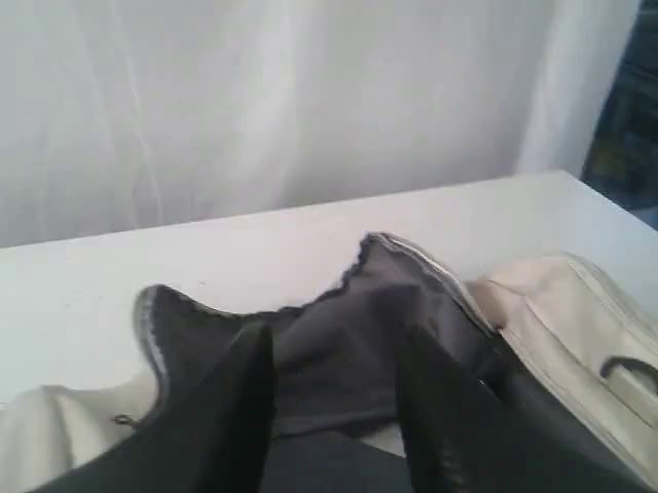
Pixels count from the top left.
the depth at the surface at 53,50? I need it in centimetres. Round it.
59

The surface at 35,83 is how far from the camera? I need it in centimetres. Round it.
60

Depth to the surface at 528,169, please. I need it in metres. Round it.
0.97

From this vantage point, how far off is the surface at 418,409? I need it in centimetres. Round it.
10

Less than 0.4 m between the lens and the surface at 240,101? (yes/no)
No.

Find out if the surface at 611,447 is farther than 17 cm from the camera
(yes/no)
Yes.

